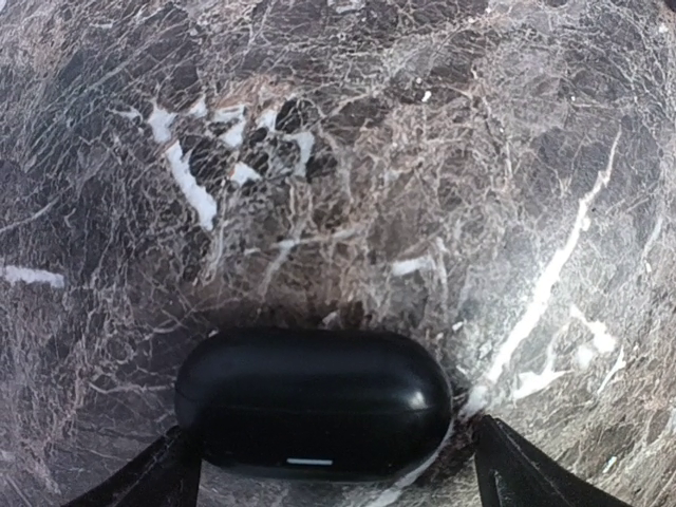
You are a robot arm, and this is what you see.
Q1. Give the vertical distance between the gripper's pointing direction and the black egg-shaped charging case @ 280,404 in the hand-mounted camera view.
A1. Up by 2.6cm.

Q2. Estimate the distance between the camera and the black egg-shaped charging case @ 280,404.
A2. 7.6cm.

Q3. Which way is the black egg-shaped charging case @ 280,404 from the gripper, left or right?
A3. Left.

